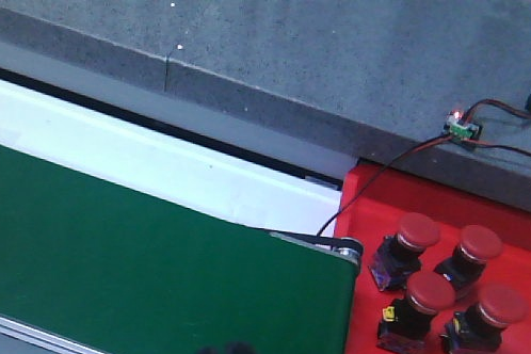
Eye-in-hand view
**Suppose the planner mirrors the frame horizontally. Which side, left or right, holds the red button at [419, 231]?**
Left.

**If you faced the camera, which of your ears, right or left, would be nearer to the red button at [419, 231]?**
Left.

